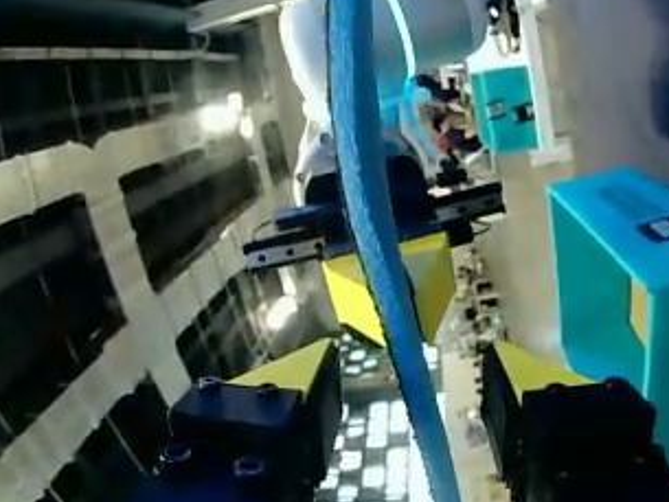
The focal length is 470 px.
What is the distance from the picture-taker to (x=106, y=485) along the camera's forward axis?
4344 mm

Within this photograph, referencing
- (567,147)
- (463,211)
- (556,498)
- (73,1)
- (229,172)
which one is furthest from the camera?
(229,172)

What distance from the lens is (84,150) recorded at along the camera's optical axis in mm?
4733

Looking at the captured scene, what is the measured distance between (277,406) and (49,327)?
5.123 metres

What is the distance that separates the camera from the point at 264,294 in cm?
837.5

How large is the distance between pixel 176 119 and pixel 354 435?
5803 millimetres

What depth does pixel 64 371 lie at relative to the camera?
4249mm

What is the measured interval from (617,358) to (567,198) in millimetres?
301

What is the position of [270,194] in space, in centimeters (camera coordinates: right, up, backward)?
(-115.2, 99.5, -826.6)

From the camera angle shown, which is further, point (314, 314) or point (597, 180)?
point (314, 314)

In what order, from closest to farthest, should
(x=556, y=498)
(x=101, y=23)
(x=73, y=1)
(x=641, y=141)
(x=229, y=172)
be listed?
(x=556, y=498)
(x=641, y=141)
(x=73, y=1)
(x=101, y=23)
(x=229, y=172)

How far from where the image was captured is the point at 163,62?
233.66 inches

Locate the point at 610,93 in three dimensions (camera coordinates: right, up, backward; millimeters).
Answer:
(427, 236, -597)

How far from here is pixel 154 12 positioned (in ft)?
17.817

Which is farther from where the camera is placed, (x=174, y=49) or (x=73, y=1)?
(x=174, y=49)

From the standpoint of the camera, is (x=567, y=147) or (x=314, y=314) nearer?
(x=567, y=147)

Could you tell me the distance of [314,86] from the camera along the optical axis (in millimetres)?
356

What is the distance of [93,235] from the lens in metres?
4.860

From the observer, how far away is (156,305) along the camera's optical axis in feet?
19.003

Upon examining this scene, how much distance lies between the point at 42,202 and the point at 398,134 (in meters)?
5.010

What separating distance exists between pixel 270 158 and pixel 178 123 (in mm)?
2069

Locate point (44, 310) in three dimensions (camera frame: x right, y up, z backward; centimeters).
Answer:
(-301.5, -74.0, -412.9)

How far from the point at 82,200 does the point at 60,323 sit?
4.552ft
